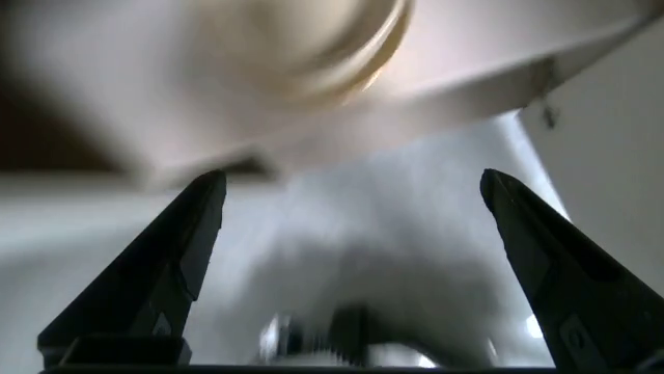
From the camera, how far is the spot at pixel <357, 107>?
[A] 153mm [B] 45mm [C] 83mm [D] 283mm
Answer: D
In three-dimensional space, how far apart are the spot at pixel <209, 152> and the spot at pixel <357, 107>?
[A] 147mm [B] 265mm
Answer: A
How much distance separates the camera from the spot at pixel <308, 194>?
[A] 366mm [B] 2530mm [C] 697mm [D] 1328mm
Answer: C
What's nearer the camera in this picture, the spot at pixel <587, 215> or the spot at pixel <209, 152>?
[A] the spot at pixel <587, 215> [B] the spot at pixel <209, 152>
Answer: B
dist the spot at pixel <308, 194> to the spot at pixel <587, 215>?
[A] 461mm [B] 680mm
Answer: A
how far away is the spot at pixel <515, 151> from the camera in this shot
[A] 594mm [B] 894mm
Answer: A
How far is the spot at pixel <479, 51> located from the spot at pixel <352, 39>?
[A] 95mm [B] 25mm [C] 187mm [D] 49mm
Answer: A
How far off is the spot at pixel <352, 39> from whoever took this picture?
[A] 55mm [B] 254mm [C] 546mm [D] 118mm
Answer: B
